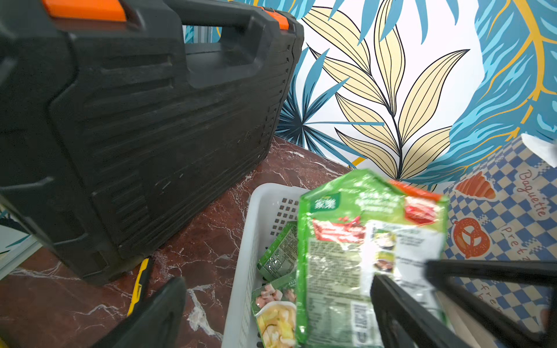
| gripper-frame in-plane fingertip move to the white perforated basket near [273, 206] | Left 0.7 centimetres, down 9.6 centimetres |
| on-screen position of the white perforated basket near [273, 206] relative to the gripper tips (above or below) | Above |
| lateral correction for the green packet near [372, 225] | Right |
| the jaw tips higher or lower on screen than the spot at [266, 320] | Higher |
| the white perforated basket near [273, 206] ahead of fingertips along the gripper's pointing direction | 19.4 centimetres |
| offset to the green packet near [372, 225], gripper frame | Right 8.5 centimetres, down 3.1 centimetres, forward 7.5 centimetres |
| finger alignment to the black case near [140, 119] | Left 10.9 centimetres, up 5.5 centimetres |
